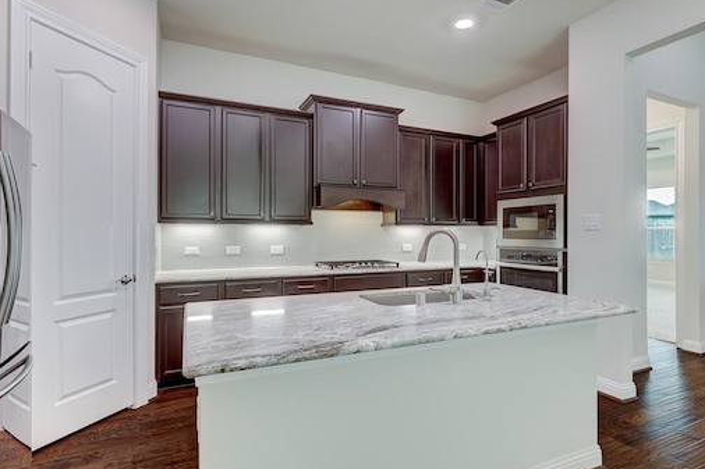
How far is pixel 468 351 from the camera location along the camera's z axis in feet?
5.62

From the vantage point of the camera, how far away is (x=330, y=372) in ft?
4.87

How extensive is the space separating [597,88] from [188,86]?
3620 mm

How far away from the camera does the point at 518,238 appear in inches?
147

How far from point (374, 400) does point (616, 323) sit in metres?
2.36

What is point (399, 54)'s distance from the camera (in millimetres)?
3880

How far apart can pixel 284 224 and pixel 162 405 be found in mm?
1799

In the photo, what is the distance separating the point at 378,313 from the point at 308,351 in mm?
526

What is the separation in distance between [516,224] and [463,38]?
184 centimetres

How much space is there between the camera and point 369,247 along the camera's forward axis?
14.7ft

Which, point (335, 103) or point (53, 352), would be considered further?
point (335, 103)

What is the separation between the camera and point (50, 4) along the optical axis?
93.4 inches

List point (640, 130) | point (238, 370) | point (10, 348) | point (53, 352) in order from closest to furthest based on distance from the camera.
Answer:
1. point (238, 370)
2. point (10, 348)
3. point (53, 352)
4. point (640, 130)

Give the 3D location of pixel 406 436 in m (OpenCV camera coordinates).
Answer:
(0.23, 0.83, 1.61)

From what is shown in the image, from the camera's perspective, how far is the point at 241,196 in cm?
364

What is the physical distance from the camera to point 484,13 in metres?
3.09

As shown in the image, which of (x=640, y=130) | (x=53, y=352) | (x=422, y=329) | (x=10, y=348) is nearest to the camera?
(x=422, y=329)

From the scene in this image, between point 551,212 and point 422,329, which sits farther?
point 551,212

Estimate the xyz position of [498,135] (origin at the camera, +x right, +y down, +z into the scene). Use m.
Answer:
(1.55, -1.06, 4.03)

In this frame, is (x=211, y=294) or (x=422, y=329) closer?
(x=422, y=329)

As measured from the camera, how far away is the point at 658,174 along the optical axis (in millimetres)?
8202

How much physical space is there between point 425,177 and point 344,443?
134 inches

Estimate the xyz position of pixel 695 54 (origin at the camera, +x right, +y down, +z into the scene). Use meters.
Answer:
(3.41, -1.79, 3.66)
